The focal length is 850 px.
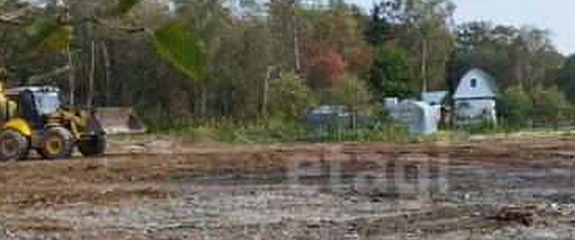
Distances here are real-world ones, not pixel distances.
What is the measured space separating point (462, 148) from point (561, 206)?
451 inches

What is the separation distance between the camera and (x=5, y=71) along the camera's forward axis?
1.58 meters

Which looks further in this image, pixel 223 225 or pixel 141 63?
pixel 141 63

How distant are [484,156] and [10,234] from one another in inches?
469

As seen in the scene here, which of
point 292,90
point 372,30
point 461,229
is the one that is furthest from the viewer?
point 372,30

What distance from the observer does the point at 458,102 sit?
46725 mm

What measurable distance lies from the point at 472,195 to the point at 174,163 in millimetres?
8074

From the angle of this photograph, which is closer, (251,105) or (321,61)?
(251,105)

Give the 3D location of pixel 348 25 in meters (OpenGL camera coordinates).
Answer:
(3.26, 5.02, -45.10)

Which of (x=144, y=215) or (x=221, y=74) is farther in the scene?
(x=221, y=74)

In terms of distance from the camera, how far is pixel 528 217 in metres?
8.42

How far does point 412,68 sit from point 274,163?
4186cm

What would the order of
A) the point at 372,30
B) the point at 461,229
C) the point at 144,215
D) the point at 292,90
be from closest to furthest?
the point at 461,229, the point at 144,215, the point at 292,90, the point at 372,30

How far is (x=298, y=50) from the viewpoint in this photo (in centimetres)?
4258

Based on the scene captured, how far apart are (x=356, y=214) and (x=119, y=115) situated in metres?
22.6

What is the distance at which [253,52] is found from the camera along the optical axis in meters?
39.7

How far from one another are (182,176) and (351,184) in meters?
3.43

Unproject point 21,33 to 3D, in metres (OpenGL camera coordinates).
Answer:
(-0.33, 0.11, -1.08)

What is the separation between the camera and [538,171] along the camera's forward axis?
14239 millimetres

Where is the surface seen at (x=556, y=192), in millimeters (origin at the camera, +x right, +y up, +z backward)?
(3600, -969, -11089)

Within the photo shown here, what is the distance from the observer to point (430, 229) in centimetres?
814

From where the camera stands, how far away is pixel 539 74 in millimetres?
65438

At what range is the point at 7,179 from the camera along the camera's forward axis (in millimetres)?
14867
